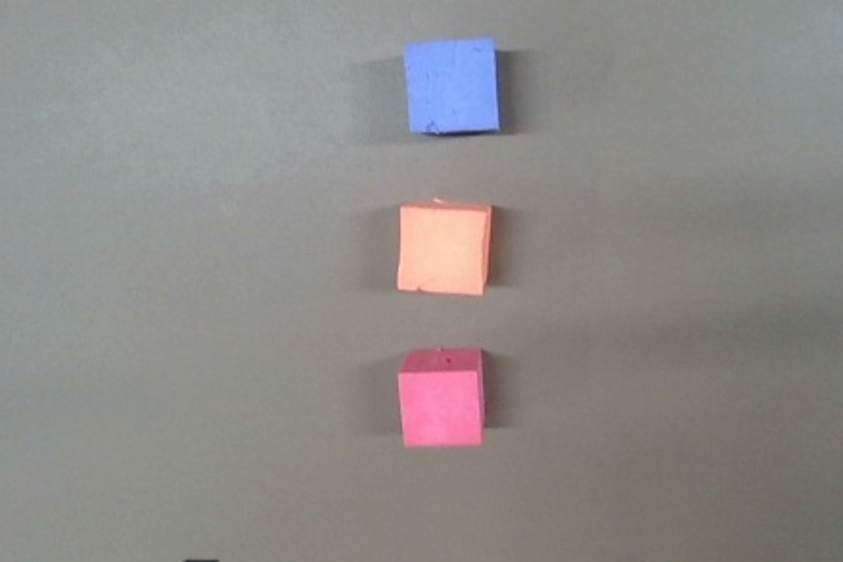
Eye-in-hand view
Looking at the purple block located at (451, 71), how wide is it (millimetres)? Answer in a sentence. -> To fit around the purple block located at (451, 71), the fingers should spread 60 millimetres.
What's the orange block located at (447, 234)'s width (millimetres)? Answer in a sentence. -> From the image, the width of the orange block located at (447, 234) is estimated at 61 millimetres.
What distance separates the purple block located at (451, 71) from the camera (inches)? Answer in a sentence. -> The camera sees the purple block located at (451, 71) at a depth of 19.7 inches.
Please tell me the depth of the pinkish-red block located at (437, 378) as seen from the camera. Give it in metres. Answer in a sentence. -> The z-distance from the camera to the pinkish-red block located at (437, 378) is 0.554 metres.
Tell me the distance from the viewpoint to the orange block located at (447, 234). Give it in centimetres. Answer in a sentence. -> The orange block located at (447, 234) is at a depth of 52.8 centimetres.
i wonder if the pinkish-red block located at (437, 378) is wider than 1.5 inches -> yes
